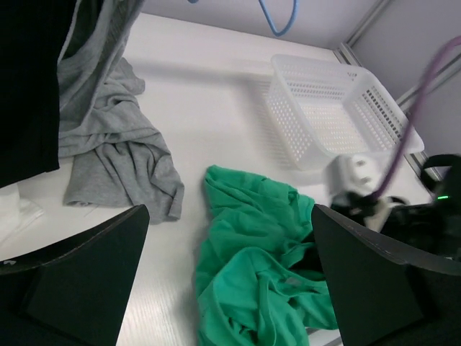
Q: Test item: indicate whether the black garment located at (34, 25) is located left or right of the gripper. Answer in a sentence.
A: Measured against the claw, the black garment located at (34, 25) lies left.
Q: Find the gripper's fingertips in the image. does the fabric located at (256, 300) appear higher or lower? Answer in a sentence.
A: In the image, the fabric located at (256, 300) appears lower than the gripper's fingertips.
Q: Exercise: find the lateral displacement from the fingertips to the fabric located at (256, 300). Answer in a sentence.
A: The side offset from the fingertips to the fabric located at (256, 300) works out to 0.031 m to the right.
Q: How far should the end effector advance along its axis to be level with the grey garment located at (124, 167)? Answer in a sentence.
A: The approach depth from the fingertips to the grey garment located at (124, 167) is about 0.182 m.
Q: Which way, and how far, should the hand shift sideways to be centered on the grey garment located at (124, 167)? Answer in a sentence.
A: The horizontal offset in the image from the tool tip to the grey garment located at (124, 167) is 0.152 m to the left.
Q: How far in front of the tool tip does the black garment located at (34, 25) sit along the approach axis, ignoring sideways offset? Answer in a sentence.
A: The approach depth from the fingertips to the black garment located at (34, 25) is about 0.142 m.
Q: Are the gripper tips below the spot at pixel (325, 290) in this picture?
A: No.
